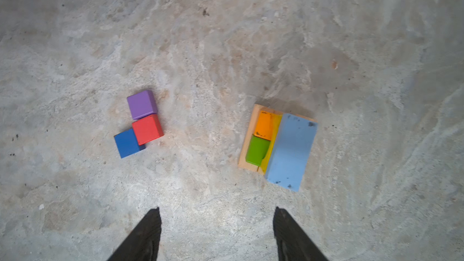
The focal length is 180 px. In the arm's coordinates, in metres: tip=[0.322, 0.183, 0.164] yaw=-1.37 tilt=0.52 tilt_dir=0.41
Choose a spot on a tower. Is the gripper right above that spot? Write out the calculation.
Tower: pixel (275, 145)
Going straight down, the gripper lands at: (227, 161)
Error right in the image ~ 0.047 m
Error up in the image ~ 0.027 m
Image right, in the arm's axes = (cos(yaw), sin(yaw)) = (cos(-1.37), sin(-1.37)) = (0.199, -0.980)
Image up, in the arm's axes = (-sin(yaw), cos(yaw)) = (0.980, 0.199)
Move = error right * image right + error up * image up = 0.047 * (0.199, -0.980) + 0.027 * (0.980, 0.199) = (0.036, -0.041) m
Goal = tip + move = (0.322, 0.183) + (0.036, -0.041) = (0.358, 0.142) m
Length of the move = sqrt(0.036**2 + (-0.041)**2) = 0.055 m
Lined up (within 0.02 m)? 0.055 >= 0.02, so no
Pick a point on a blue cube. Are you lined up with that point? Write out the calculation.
Blue cube: pixel (126, 143)
Going straight down, the gripper lands at: (227, 161)
Error right in the image ~ -0.132 m
Error up in the image ~ 0.023 m
Image right, in the arm's axes = (cos(yaw), sin(yaw)) = (cos(-1.37), sin(-1.37)) = (0.199, -0.980)
Image up, in the arm's axes = (-sin(yaw), cos(yaw)) = (0.980, 0.199)
Move = error right * image right + error up * image up = -0.132 * (0.199, -0.980) + 0.023 * (0.980, 0.199) = (-0.004, 0.134) m
Goal = tip + move = (0.322, 0.183) + (-0.004, 0.134) = (0.318, 0.317) m
Length of the move = sqrt((-0.004)**2 + 0.134**2) = 0.134 m
Lined up (within 0.02 m)? 0.134 >= 0.02, so no
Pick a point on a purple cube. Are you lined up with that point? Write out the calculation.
Purple cube: pixel (142, 105)
Going straight down, the gripper lands at: (227, 161)
Error right in the image ~ -0.110 m
Error up in the image ~ 0.068 m
Image right, in the arm's axes = (cos(yaw), sin(yaw)) = (cos(-1.37), sin(-1.37)) = (0.199, -0.980)
Image up, in the arm's axes = (-sin(yaw), cos(yaw)) = (0.980, 0.199)
Move = error right * image right + error up * image up = -0.110 * (0.199, -0.980) + 0.068 * (0.980, 0.199) = (0.045, 0.121) m
Goal = tip + move = (0.322, 0.183) + (0.045, 0.121) = (0.367, 0.304) m
Length of the move = sqrt(0.045**2 + 0.121**2) = 0.129 m
Lined up (within 0.02 m)? 0.129 >= 0.02, so no
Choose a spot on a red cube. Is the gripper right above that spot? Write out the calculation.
Red cube: pixel (147, 128)
Going straight down, the gripper lands at: (227, 161)
Error right in the image ~ -0.103 m
Error up in the image ~ 0.040 m
Image right, in the arm's axes = (cos(yaw), sin(yaw)) = (cos(-1.37), sin(-1.37)) = (0.199, -0.980)
Image up, in the arm's axes = (-sin(yaw), cos(yaw)) = (0.980, 0.199)
Move = error right * image right + error up * image up = -0.103 * (0.199, -0.980) + 0.040 * (0.980, 0.199) = (0.019, 0.109) m
Goal = tip + move = (0.322, 0.183) + (0.019, 0.109) = (0.341, 0.292) m
Length of the move = sqrt(0.019**2 + 0.109**2) = 0.111 m
Lined up (within 0.02 m)? 0.111 >= 0.02, so no
